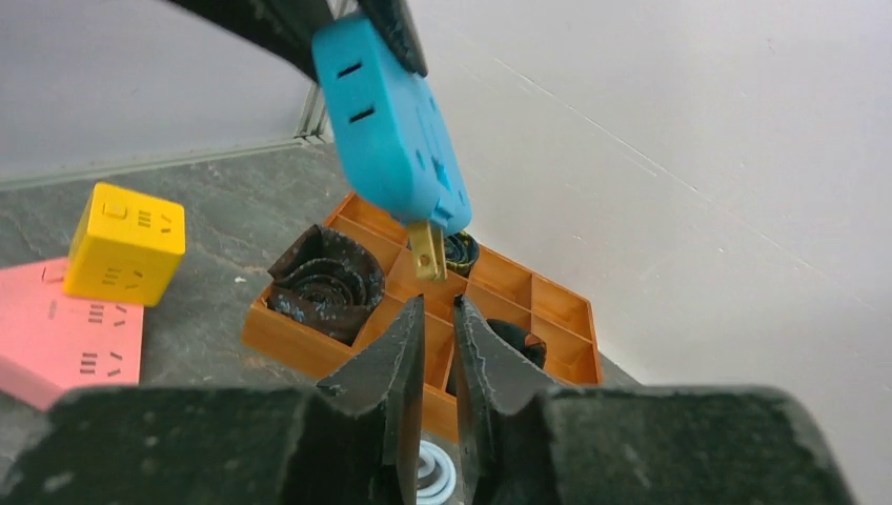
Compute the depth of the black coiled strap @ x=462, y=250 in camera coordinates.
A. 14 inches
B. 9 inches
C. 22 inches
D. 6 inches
C
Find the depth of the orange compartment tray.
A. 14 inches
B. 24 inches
B
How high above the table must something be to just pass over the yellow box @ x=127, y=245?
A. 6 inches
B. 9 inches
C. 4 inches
C
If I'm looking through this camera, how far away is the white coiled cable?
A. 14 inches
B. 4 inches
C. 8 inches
A
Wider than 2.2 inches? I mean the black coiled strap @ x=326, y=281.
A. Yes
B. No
A
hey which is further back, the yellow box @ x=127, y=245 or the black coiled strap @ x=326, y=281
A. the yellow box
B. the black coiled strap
B
